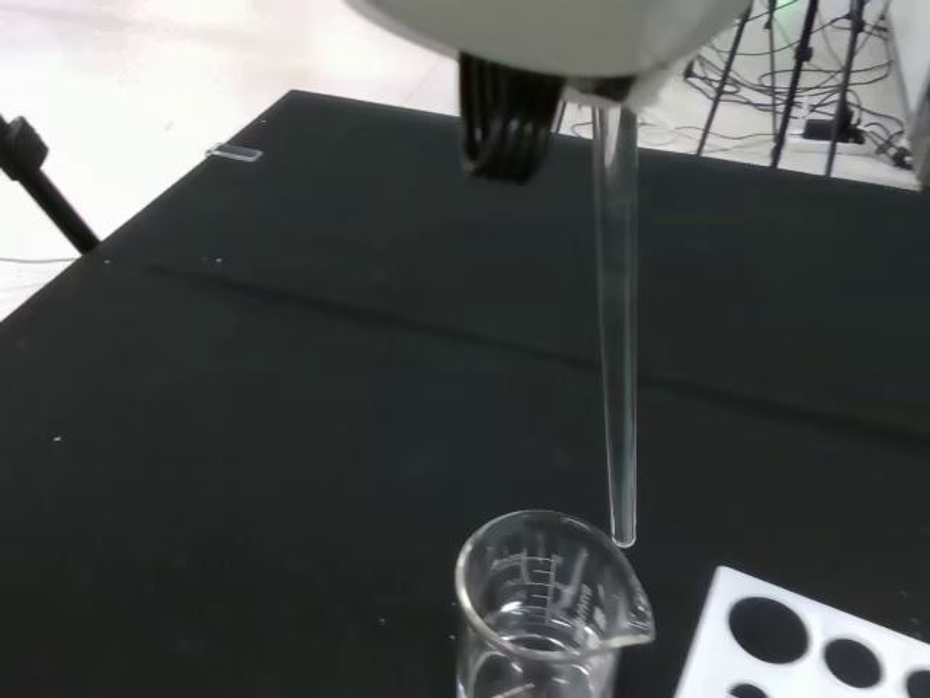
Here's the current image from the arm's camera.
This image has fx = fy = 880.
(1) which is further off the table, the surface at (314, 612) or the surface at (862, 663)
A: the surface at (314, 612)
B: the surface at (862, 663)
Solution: B
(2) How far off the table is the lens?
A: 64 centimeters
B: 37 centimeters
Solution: B
